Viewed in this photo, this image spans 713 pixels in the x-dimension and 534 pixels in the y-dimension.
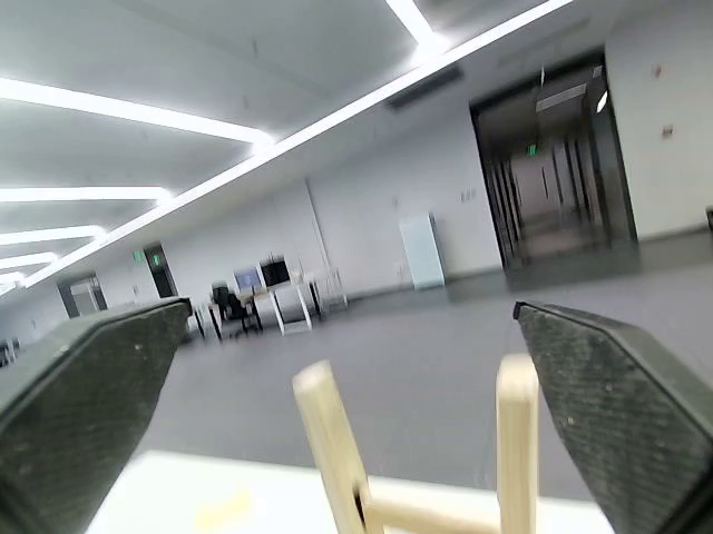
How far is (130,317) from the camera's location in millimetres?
76

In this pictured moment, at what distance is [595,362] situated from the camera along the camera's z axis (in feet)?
0.230

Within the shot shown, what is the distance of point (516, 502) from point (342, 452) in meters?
0.102

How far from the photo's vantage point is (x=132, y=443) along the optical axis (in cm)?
7.7

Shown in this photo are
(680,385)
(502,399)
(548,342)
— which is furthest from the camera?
(502,399)

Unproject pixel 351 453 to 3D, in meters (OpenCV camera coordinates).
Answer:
(-0.002, 0.112, 0.226)

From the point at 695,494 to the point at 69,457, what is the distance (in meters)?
0.111

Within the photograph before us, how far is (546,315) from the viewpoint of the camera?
8.5 cm

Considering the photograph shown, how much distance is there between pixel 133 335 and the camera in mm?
76

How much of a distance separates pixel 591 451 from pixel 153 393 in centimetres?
10.1

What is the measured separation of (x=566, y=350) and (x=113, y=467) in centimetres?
10.4

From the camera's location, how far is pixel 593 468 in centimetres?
7.2

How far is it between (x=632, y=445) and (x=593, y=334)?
2.1cm

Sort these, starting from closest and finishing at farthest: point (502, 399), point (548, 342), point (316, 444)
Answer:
point (548, 342) < point (502, 399) < point (316, 444)

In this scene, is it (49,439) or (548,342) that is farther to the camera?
(548,342)

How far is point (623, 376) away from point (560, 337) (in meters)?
0.016

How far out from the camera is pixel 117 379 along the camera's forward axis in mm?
73

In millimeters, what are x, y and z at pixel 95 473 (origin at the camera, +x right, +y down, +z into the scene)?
(-54, 39, 70)

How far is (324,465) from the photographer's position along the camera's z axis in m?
0.217

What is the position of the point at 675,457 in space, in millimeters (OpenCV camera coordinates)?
(54, 29, 56)

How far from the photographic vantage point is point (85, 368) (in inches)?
2.61

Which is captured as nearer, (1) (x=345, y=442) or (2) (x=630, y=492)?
(2) (x=630, y=492)

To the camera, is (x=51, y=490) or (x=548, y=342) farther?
(x=548, y=342)
